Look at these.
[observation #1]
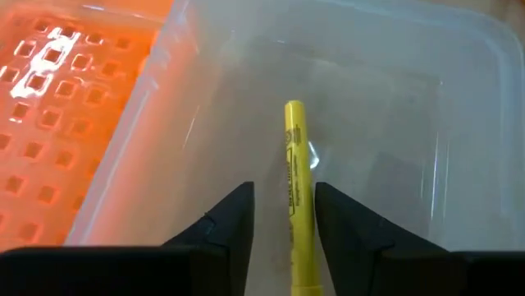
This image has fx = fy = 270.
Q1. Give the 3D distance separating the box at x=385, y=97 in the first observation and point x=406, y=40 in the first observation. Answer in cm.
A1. 4.0

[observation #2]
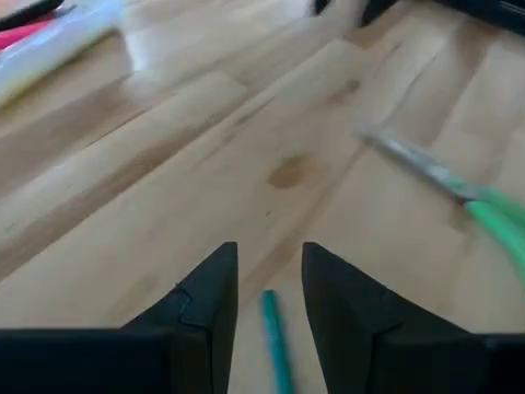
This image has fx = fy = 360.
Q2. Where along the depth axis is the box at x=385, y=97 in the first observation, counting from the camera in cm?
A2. 13.6

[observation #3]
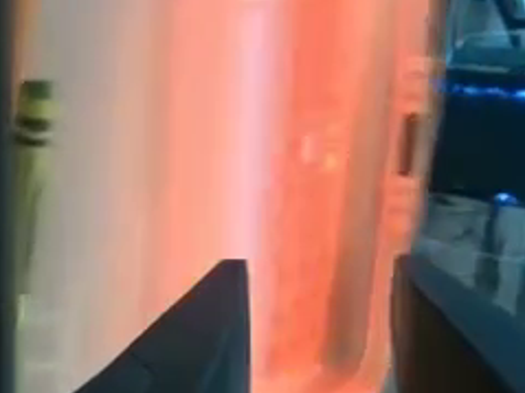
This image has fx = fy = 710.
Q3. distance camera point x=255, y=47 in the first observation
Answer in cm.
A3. 14.7

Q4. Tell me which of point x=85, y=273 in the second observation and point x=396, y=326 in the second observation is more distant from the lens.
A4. point x=85, y=273 in the second observation

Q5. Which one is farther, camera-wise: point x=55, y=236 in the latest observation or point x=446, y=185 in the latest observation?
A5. point x=446, y=185 in the latest observation

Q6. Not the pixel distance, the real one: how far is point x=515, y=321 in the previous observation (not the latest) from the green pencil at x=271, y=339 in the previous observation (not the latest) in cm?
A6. 14.0

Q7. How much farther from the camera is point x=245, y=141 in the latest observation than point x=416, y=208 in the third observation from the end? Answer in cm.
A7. 6.7

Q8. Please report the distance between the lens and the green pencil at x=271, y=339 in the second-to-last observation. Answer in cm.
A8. 16.7

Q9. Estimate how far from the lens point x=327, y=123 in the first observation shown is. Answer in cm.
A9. 13.3

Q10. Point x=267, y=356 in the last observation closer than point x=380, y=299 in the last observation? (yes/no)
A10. Yes

